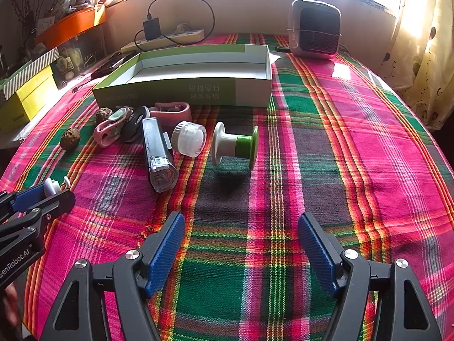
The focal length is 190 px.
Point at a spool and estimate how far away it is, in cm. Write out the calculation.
Position in the image: (226, 144)
Edge pixels: (212, 143), (257, 148)
Size in the image = √((257 − 212)² + (148 − 143)²) = 45 px
Actual size ≈ 3.2 cm
Distance from the camera = focal length × actual size ÷ size in the image = 190 × 3.2 ÷ 45 = 13.5 cm
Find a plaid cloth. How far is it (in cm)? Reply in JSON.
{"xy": [344, 152], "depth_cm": 16.4}
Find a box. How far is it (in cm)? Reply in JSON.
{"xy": [234, 80], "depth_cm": 18.4}
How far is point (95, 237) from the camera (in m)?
0.108
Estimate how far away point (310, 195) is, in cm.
13.6
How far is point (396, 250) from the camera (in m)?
0.097
